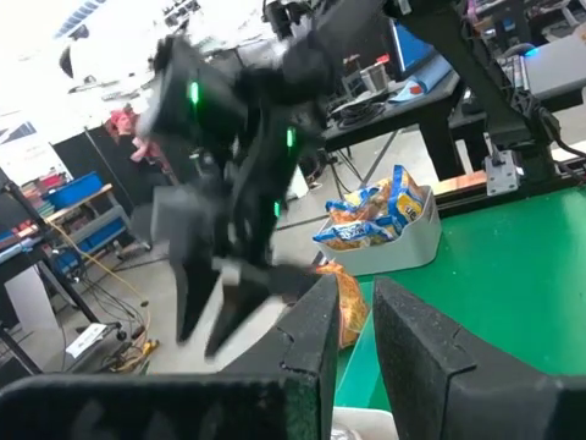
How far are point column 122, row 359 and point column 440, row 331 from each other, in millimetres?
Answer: Approx. 3151 mm
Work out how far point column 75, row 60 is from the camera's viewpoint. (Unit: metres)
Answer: Approx. 5.062 m
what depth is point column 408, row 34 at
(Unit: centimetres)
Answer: Approx. 90.4 cm
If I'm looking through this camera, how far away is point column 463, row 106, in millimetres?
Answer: Approx. 1004 mm
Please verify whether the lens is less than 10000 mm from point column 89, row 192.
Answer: Yes
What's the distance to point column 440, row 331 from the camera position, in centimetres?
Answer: Approx. 7.0 cm
